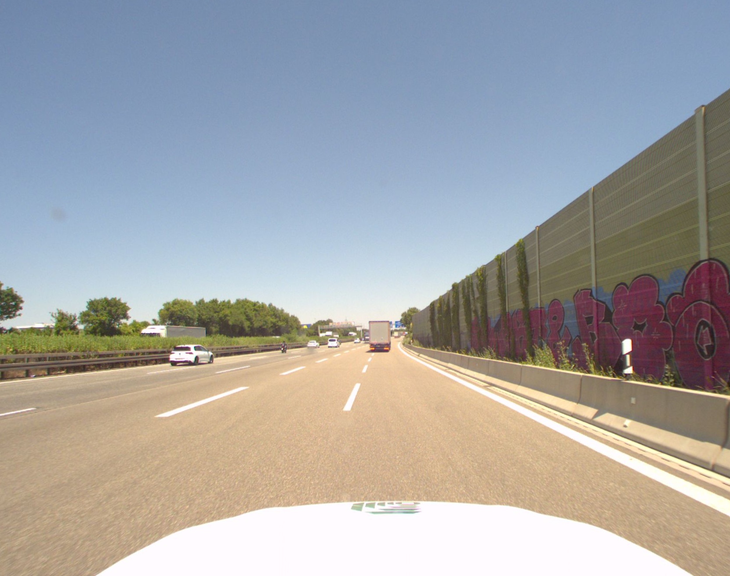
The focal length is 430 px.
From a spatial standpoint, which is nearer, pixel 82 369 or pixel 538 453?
pixel 538 453

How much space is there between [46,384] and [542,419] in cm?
1905

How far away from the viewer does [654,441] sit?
5538 millimetres

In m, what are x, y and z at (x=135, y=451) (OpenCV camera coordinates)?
(-3.35, 2.37, 6.13)

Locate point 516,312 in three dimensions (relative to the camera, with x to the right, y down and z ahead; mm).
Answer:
(6544, 1094, 18126)

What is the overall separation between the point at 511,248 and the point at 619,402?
12.8 metres

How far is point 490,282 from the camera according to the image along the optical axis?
22.4 m

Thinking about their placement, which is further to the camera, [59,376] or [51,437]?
[59,376]

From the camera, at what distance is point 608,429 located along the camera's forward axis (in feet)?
22.0

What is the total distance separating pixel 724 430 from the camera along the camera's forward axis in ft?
15.1

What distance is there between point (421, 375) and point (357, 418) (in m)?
10.5

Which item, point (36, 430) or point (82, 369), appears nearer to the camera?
point (36, 430)

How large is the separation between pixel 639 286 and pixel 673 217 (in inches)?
67.2

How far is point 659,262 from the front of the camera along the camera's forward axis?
8.78 m

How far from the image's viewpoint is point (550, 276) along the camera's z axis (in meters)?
14.4

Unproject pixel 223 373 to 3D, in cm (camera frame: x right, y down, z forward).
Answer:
(-742, 450, 2234)

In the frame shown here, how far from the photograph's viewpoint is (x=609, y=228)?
35.3ft

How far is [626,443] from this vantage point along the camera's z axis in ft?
19.2

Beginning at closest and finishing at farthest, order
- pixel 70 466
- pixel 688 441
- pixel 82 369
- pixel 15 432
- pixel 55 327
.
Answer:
pixel 688 441, pixel 70 466, pixel 15 432, pixel 82 369, pixel 55 327

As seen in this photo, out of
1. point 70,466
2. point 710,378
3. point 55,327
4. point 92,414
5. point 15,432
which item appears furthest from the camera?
point 55,327

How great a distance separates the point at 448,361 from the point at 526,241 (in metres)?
9.46

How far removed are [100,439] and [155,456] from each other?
1982 millimetres

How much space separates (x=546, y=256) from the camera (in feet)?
48.9
